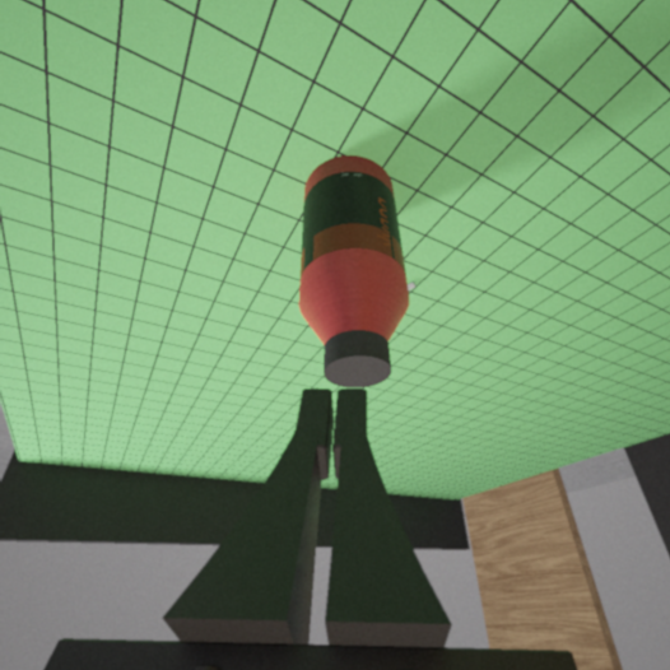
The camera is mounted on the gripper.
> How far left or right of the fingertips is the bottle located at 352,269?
right: 0.3 cm
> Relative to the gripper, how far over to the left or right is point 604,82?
right: 12.6 cm
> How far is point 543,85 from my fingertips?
18.8 cm
